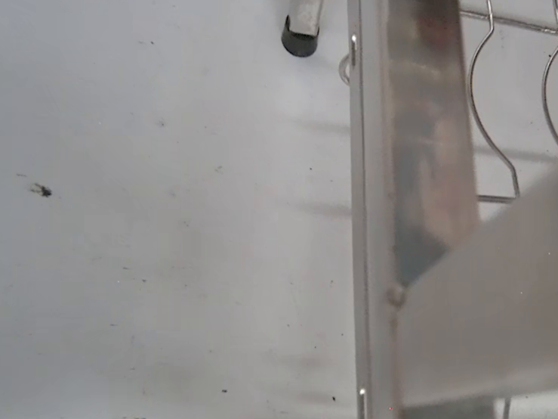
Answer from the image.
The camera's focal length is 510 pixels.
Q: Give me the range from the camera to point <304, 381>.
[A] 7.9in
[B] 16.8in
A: [A] 7.9in
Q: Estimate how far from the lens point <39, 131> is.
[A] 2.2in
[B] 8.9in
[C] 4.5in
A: [B] 8.9in
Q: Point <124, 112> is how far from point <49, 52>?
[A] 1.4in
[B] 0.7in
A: [A] 1.4in
